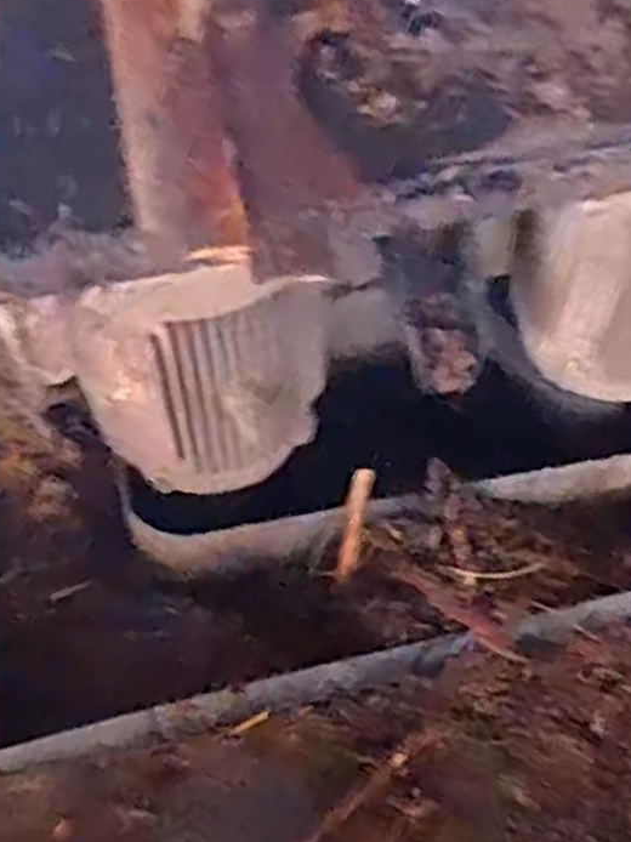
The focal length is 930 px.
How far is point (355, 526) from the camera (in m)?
1.45
